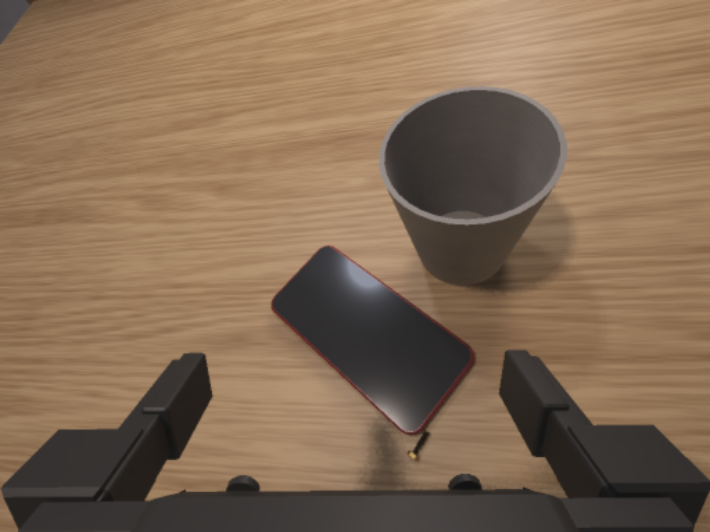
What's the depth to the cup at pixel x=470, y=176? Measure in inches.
~10 in
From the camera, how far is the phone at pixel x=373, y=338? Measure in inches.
~10 in
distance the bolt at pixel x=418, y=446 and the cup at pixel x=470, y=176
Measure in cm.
~18 cm
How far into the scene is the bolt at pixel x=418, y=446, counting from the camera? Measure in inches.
~9 in
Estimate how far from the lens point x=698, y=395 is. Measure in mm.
~207 mm
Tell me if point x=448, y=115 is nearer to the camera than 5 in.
no
